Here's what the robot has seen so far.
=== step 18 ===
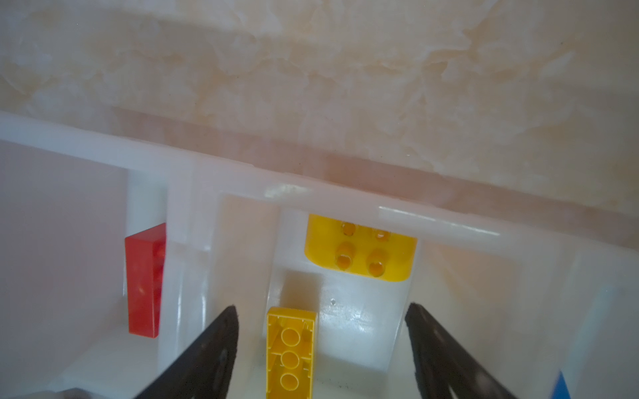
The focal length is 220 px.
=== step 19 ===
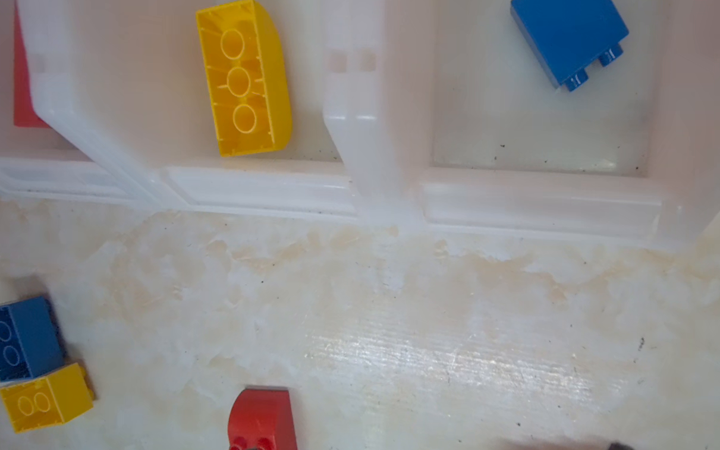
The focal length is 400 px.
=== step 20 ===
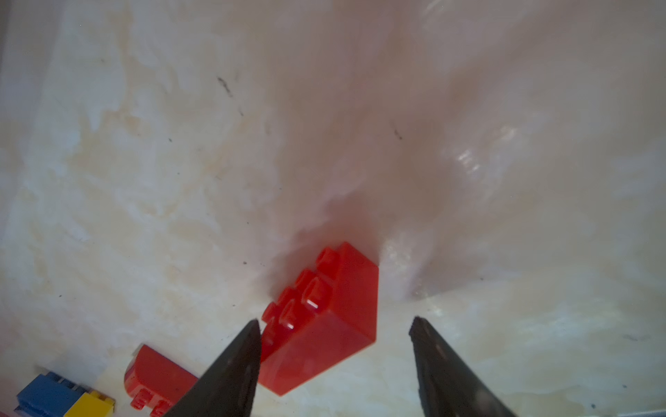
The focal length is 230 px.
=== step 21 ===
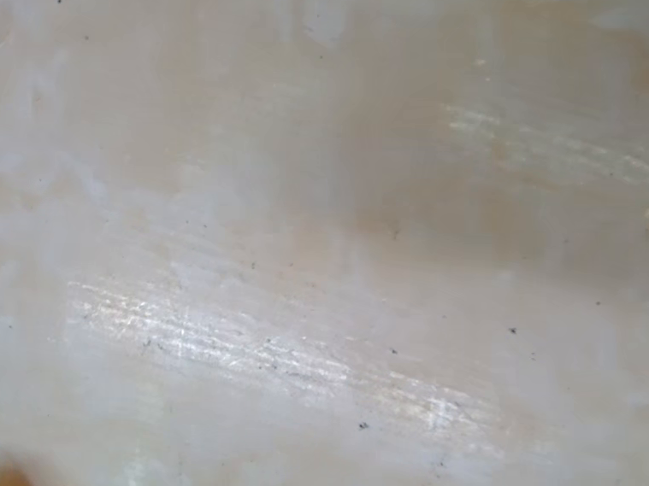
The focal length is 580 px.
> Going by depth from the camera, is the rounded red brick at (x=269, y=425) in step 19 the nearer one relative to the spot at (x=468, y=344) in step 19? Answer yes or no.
no
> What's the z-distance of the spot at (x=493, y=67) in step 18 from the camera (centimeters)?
The depth is 13.2 centimetres.
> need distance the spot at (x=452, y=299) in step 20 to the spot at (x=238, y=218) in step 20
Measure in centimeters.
I'd say 9.9 centimetres.
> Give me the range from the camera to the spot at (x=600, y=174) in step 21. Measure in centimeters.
Approximately 16.3 centimetres.
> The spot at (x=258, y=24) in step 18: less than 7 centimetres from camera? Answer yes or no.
no
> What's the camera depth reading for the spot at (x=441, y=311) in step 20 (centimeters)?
Depth: 10.6 centimetres.
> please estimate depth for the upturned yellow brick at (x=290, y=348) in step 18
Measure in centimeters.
I'd estimate 14.7 centimetres.
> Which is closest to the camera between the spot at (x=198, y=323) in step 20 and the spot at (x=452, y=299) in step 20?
It looks like the spot at (x=452, y=299) in step 20 is nearer.
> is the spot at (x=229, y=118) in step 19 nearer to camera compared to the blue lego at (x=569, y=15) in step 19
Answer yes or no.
no
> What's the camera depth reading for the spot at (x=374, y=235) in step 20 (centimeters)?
Somewhere near 9.4 centimetres.
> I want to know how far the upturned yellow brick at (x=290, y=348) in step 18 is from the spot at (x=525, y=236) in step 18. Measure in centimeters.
My estimate is 14.2 centimetres.
